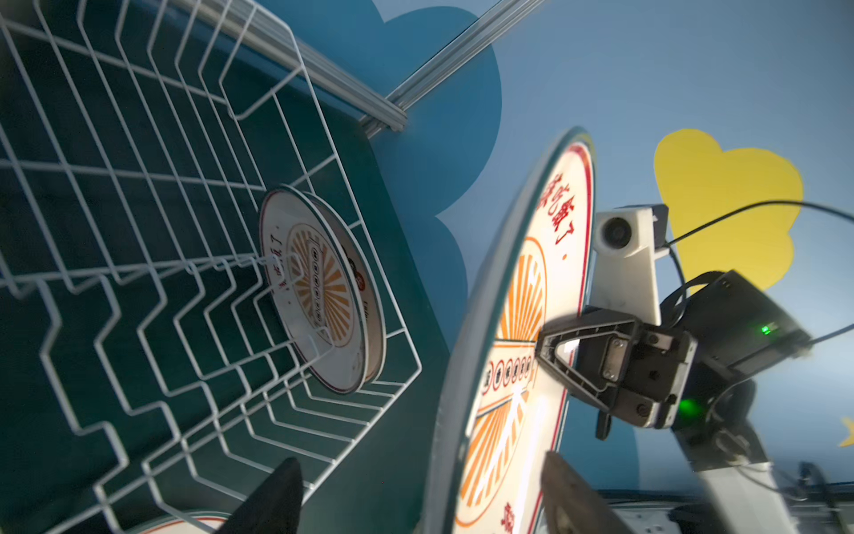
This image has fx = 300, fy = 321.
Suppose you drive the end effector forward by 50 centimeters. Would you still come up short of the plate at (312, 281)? no
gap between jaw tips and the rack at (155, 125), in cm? The distance separating the rack at (155, 125) from the fingertips is 38.9 centimeters.
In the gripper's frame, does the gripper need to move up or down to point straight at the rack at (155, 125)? In the gripper frame, the vertical direction toward the rack at (155, 125) is up.
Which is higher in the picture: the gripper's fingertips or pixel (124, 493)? In the picture, the gripper's fingertips appear higher than pixel (124, 493).
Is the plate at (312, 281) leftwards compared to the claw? yes
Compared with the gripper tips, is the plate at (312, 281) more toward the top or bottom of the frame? The plate at (312, 281) is closer to the top edge than the gripper tips.
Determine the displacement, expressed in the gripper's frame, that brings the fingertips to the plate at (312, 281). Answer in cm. The fingertips will meet the plate at (312, 281) after a gripper-frame move of 11.1 centimeters to the left, 4.1 centimeters down and 22.6 centimeters forward.
